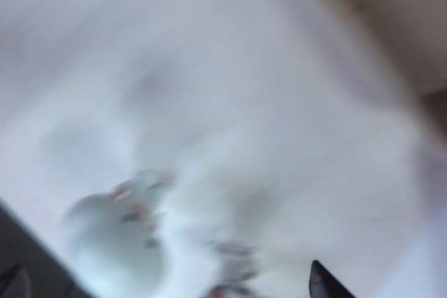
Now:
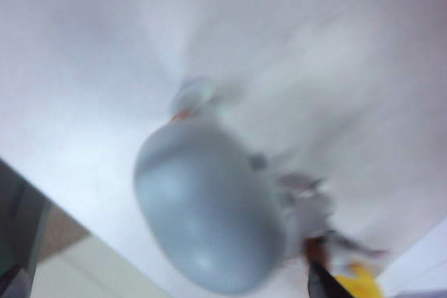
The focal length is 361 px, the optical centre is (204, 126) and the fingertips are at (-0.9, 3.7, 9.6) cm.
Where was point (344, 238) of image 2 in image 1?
[243, 286]
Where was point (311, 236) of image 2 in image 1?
[219, 284]
